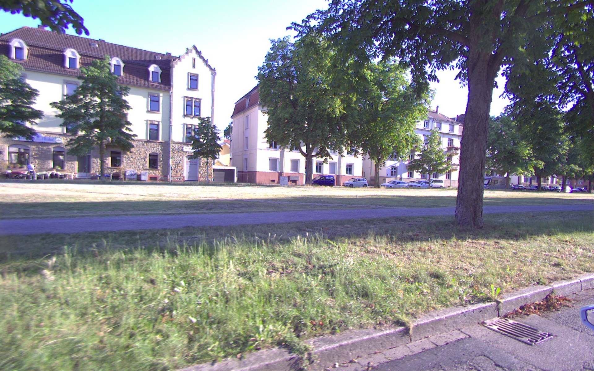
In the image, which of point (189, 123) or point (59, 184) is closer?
point (59, 184)

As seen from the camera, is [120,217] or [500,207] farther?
[500,207]

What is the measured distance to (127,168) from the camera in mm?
37680

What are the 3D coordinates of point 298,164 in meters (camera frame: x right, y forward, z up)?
(-0.19, 48.74, 3.64)

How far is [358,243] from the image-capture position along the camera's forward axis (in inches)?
244

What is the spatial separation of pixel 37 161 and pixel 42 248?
38060 millimetres

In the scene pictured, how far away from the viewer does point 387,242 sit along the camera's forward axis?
6468 millimetres

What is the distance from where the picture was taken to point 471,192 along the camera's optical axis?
27.2ft

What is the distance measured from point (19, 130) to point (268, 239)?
26776 mm

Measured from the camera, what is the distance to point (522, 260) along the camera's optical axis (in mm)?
5594

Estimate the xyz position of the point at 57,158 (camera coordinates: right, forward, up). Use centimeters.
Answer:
(-3046, 3836, 358)

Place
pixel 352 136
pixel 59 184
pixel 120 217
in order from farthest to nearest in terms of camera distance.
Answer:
pixel 352 136 > pixel 59 184 > pixel 120 217

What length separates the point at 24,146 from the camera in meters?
33.1

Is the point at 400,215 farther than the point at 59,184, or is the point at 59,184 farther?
the point at 59,184

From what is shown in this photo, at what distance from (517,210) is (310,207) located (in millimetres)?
9000

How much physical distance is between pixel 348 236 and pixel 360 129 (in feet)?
107

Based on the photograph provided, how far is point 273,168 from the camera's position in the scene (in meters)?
47.0

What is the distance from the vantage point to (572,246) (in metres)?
6.80

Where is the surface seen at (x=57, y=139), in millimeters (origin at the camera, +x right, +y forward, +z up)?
(-27083, 34050, 5196)

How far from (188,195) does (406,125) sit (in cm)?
2772

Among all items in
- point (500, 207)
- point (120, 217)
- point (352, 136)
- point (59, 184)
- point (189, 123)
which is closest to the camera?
point (120, 217)

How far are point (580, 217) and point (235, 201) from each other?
557 inches

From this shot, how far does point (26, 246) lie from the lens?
5.00 meters
